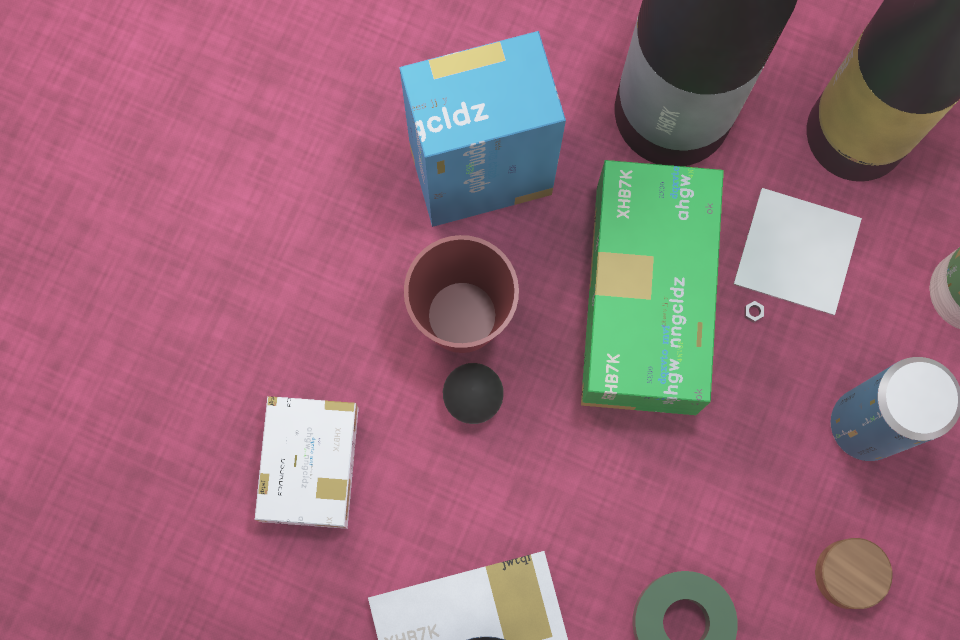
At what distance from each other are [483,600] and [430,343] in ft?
0.611

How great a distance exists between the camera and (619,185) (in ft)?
3.350

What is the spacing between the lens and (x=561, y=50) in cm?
111.2

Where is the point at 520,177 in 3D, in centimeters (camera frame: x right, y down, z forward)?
(2.8, -9.8, 102.2)

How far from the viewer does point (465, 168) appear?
96.6 centimetres

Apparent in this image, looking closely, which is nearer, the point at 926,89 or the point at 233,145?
the point at 926,89

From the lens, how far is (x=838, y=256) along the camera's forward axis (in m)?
1.079

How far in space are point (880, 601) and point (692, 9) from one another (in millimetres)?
444

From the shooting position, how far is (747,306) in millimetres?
1068

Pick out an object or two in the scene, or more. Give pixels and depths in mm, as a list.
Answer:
- cylinder [853,573]: 1015 mm
- box [653,288]: 1007 mm

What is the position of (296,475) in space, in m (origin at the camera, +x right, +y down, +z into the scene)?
(-0.126, 0.107, 1.021)

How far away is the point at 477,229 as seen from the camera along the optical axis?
1.085 m

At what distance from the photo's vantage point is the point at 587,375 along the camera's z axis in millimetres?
1013

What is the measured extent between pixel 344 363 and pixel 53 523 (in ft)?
0.762

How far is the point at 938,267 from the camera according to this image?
107.0 centimetres

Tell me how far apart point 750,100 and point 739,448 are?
0.260 meters

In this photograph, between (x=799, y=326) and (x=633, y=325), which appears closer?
(x=633, y=325)

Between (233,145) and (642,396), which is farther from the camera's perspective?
(233,145)
